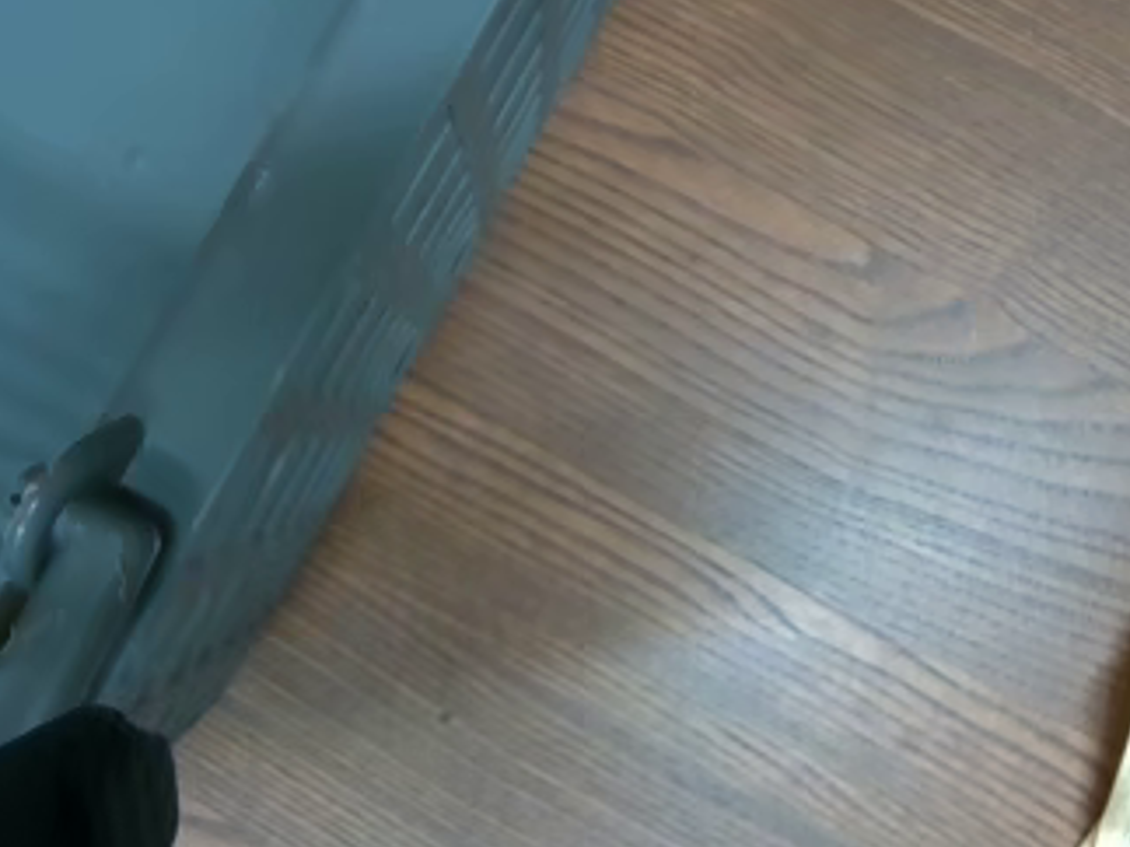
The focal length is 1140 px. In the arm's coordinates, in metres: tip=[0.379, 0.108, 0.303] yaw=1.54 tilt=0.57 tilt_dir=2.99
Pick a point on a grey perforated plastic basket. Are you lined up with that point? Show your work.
Grey perforated plastic basket: at (85, 26)
Going straight down, the gripper lands at: (626, 562)
Gap right in the picture ≈ -0.195 m
Gap up in the picture ≈ 0.187 m
Picture right, in the arm's axes = (cos(yaw), sin(yaw)) = (cos(1.54), sin(1.54)) = (0.031, 1.000)
Picture up, in the arm's axes = (-sin(yaw), cos(yaw)) = (-1.000, 0.031)
Move = gap right × picture right + gap up × picture up = -0.195 × (0.031, 1.000) + 0.187 × (-1.000, 0.031) = (-0.193, -0.189) m
Target = tip + move = (0.379, 0.108) + (-0.193, -0.189) = (0.186, -0.081) m
Distance to move = √((-0.193)² + (-0.189)²) = 0.270 m
Lined up (within 0.02 m)? 0.270 ≥ 0.02, so no
